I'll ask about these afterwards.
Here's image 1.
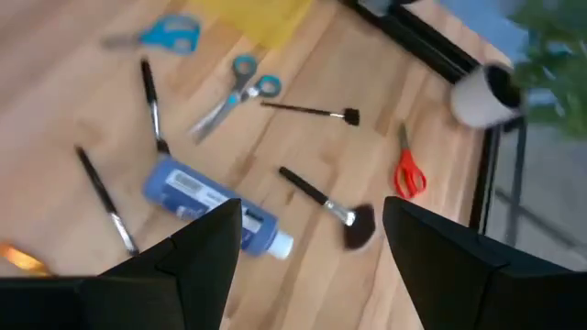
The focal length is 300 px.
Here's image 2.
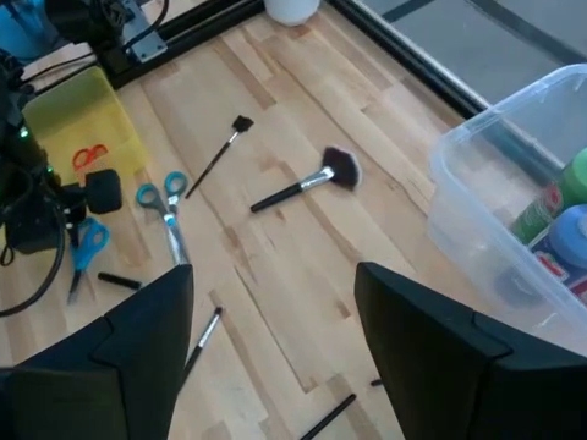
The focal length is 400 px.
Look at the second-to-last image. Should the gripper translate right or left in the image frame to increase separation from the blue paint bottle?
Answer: right
